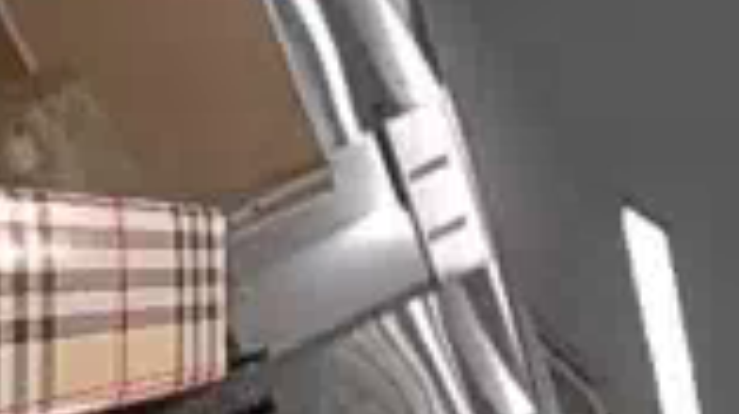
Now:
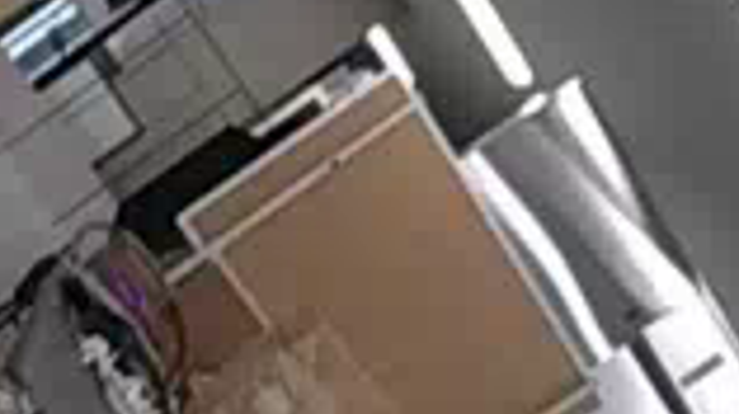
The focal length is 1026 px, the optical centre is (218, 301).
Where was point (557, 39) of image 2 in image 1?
out of view
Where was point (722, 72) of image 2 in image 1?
out of view
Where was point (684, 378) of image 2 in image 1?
[413, 172]
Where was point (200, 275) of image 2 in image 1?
out of view
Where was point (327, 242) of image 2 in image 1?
out of view
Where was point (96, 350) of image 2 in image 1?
out of view
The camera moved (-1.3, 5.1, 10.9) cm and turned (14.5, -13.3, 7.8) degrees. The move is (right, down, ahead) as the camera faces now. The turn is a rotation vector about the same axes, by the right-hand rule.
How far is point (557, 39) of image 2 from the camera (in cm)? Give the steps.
In image 1: out of view, so can't triangulate
Estimated depth ≈ 481.1 cm
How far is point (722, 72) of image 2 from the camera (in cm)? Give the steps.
In image 1: out of view, so can't triangulate
Estimated depth ≈ 365.2 cm
